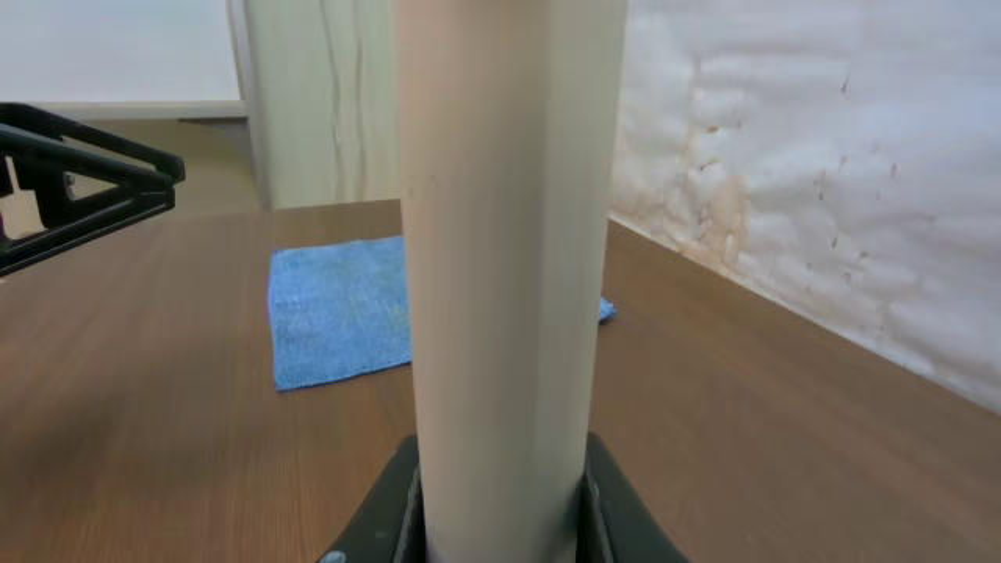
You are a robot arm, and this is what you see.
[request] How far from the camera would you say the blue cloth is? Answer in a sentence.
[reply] The distance from the camera to the blue cloth is 0.498 meters.
